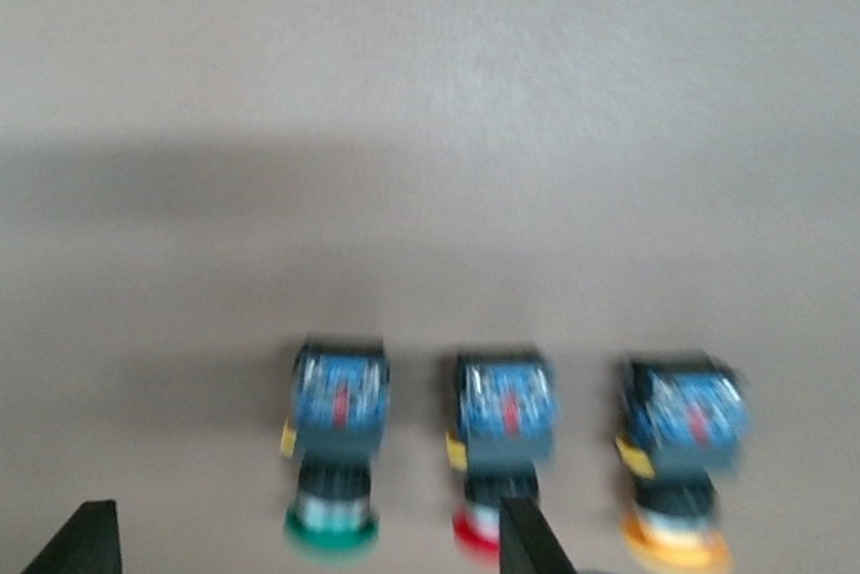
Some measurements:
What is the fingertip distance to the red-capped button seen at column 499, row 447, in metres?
0.097 metres
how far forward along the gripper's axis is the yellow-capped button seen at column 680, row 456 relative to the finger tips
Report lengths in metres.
0.070 metres
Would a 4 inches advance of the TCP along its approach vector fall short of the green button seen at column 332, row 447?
no
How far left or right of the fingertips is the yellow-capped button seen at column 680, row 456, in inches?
right 5.2 inches
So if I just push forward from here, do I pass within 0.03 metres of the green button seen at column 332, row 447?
yes
